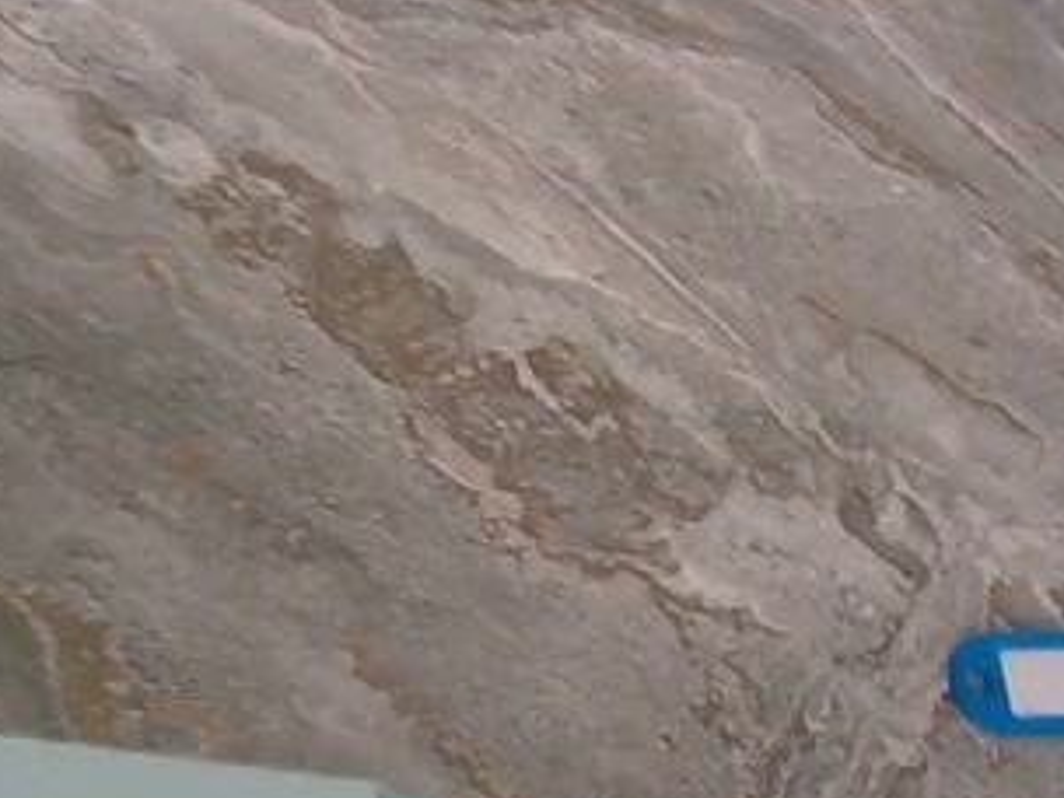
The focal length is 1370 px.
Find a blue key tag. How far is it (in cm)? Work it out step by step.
Pixel: (1023, 684)
Opposite edges: (1058, 631), (1058, 736)
Apparent size = 736 - 631 = 105 px
Physical size ≈ 2.2 cm
Depth = focal length * physical size / apparent size = 1370 * 2.2 / 105 = 28.7 cm
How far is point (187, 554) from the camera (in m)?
0.243
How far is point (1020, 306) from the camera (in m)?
0.325
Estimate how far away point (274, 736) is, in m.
0.238
